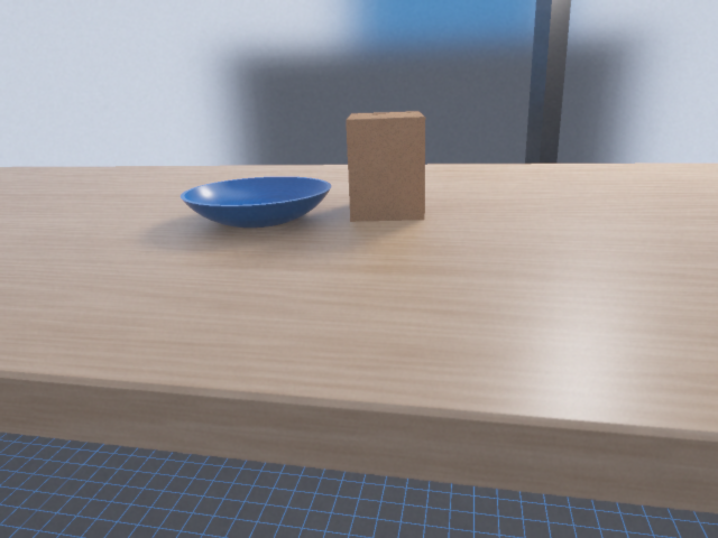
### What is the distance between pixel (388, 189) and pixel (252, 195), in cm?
13.0 centimeters.

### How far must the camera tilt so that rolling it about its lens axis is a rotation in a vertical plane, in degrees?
20 degrees.

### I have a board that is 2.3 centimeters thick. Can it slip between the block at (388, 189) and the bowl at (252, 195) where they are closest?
No.

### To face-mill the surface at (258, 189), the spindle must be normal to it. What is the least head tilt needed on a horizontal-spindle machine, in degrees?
44 degrees.

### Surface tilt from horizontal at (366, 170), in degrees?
90 degrees.

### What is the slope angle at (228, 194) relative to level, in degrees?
44 degrees.

